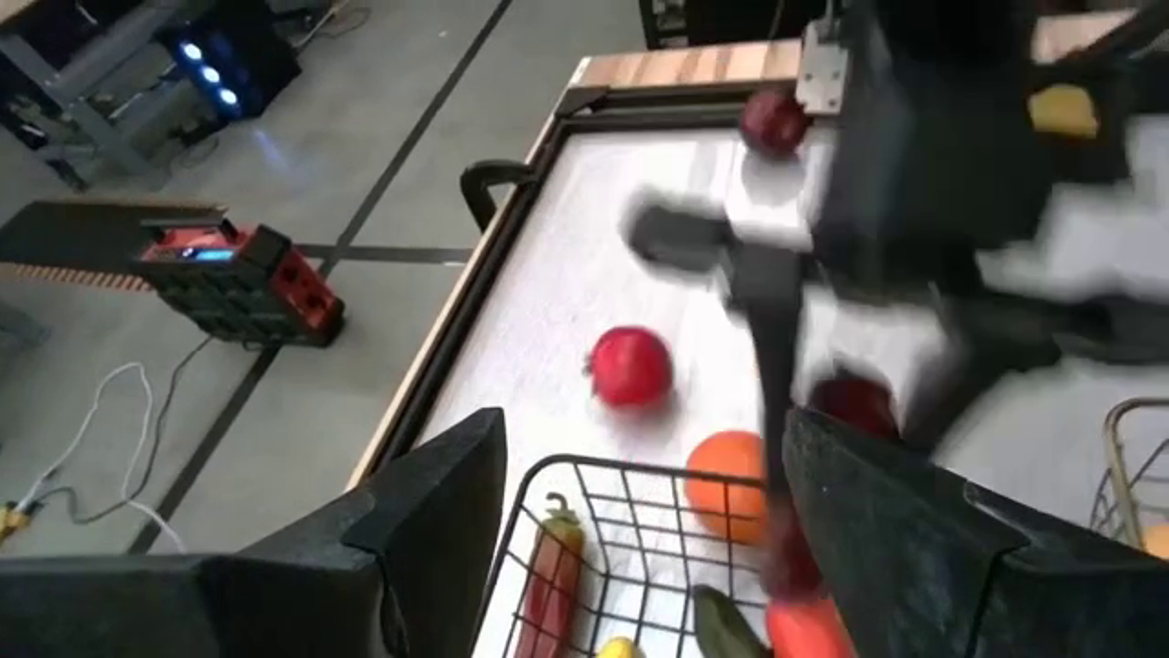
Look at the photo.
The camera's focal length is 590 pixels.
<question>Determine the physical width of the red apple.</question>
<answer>Approximately 6.5 cm.</answer>
